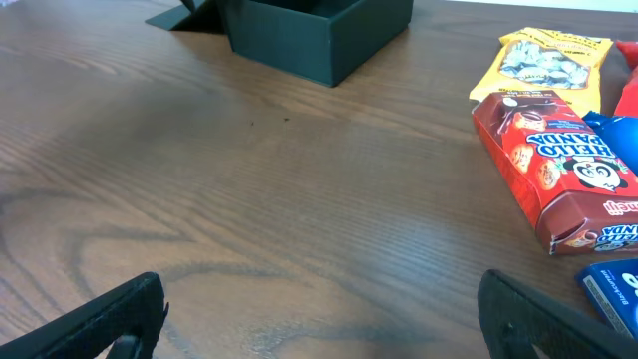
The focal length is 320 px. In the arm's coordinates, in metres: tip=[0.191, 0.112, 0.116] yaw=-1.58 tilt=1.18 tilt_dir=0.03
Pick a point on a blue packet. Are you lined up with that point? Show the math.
Blue packet: pixel (608, 279)
Spot straight below the gripper: below the picture
Error right in the picture ≈ 0.163 m
Error up in the picture ≈ 0.047 m
Picture right, in the arm's axes = (cos(yaw), sin(yaw)) = (cos(-1.58), sin(-1.58)) = (-0.009, -1.000)
Picture up, in the arm's axes = (-sin(yaw), cos(yaw)) = (1.000, -0.009)
Move = error right × picture right + error up × picture up = 0.163 × (-0.009, -1.000) + 0.047 × (1.000, -0.009) = (0.046, -0.163) m
Target = tip + move = (0.191, 0.112) + (0.046, -0.163) = (0.237, -0.051) m
Length of the move = √(0.046² + (-0.163)²) = 0.169 m
Lined up (within 0.02 m)? 0.169 ≥ 0.02, so no
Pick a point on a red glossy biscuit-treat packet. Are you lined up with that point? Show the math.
Red glossy biscuit-treat packet: pixel (572, 183)
Spot straight below the gripper: below the picture
Error right in the picture ≈ 0.159 m
Error up in the picture ≈ 0.102 m
Picture right, in the arm's axes = (cos(yaw), sin(yaw)) = (cos(-1.58), sin(-1.58)) = (-0.009, -1.000)
Picture up, in the arm's axes = (-sin(yaw), cos(yaw)) = (1.000, -0.009)
Move = error right × picture right + error up × picture up = 0.159 × (-0.009, -1.000) + 0.102 × (1.000, -0.009) = (0.101, -0.160) m
Target = tip + move = (0.191, 0.112) + (0.101, -0.160) = (0.292, -0.048) m
Length of the move = √(0.101² + (-0.160)²) = 0.189 m
Lined up (within 0.02 m)? 0.189 ≥ 0.02, so no
